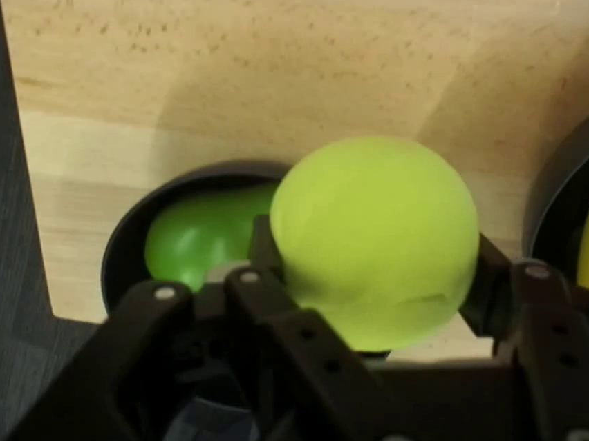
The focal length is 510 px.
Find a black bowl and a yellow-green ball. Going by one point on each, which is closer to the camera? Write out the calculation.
Black bowl: at (233, 174), depth ≈ 26.4 cm
Yellow-green ball: at (375, 214), depth ≈ 13.9 cm
Comparison: 13.9 < 26.4
Answer: yellow-green ball
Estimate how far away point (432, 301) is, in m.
0.137
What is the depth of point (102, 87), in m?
0.306
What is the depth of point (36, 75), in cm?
30.9
